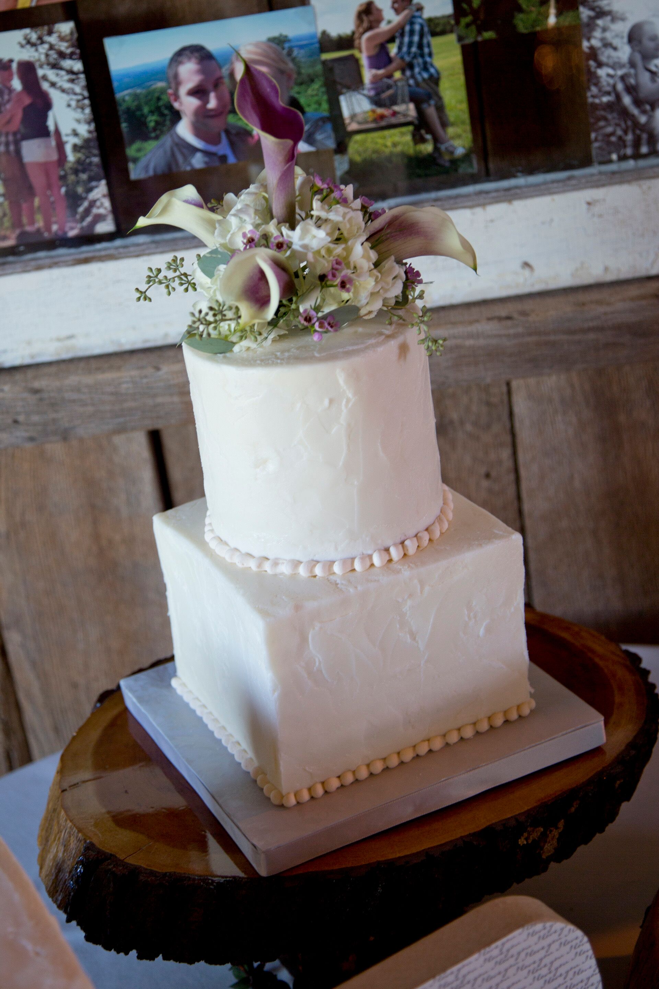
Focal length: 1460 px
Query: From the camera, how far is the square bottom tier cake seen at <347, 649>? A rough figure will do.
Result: 95 cm
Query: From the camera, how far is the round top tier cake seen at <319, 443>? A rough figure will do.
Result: 93 cm
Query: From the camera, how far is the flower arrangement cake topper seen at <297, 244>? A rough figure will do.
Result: 90 cm
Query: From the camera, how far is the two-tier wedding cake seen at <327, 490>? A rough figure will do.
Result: 94 cm
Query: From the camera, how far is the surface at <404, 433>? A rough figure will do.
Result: 95 cm
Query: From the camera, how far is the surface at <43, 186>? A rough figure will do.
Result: 128 cm
